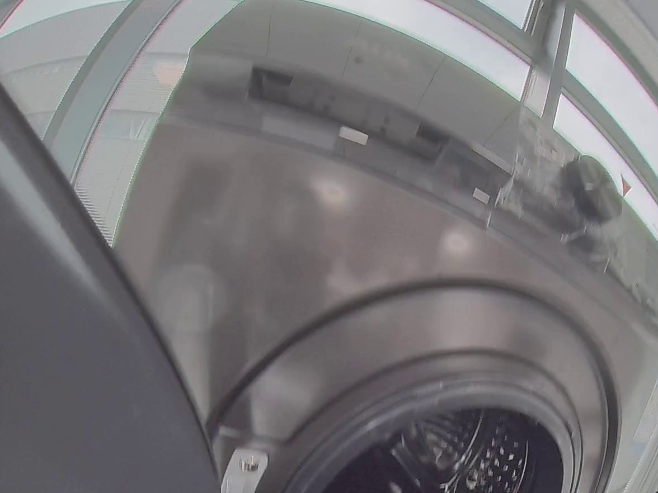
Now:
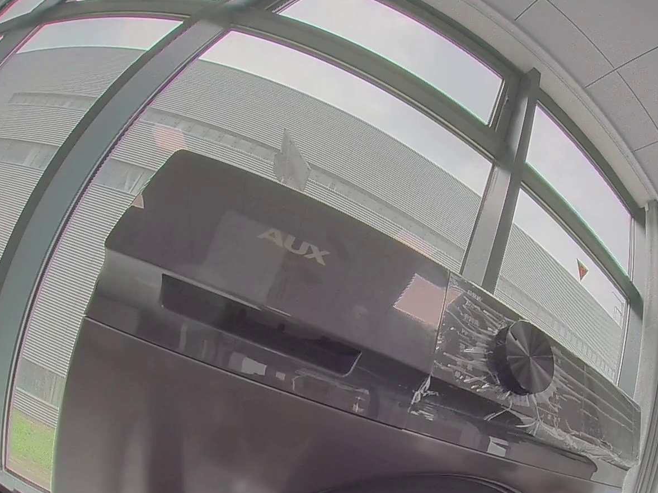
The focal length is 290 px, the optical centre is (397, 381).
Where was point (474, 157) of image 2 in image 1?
[509, 59]
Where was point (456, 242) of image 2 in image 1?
hidden
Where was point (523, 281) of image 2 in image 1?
hidden
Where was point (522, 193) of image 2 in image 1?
[563, 99]
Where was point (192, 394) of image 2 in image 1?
[273, 175]
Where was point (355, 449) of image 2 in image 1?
[440, 241]
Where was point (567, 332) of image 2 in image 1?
hidden
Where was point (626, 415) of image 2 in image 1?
out of view
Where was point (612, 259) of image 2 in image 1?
out of view
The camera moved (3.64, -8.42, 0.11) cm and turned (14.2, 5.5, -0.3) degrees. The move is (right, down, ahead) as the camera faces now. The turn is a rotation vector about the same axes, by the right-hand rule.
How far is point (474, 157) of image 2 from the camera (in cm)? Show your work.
Same point in image 1: (509, 59)
Lens distortion: too large to triangulate
Estimated depth ≈ 116.4 cm
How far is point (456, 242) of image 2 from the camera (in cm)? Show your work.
Same point in image 1: hidden, so can't triangulate
Estimated depth ≈ 118.3 cm
